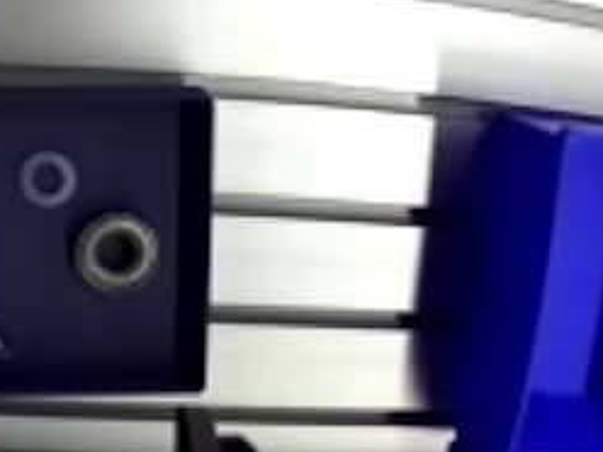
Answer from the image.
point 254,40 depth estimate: 38.0 centimeters
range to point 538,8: 40.8 centimeters
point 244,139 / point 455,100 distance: 9.8 centimeters
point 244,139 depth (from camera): 39.1 centimeters
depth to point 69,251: 38.2 centimeters
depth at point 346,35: 38.7 centimeters
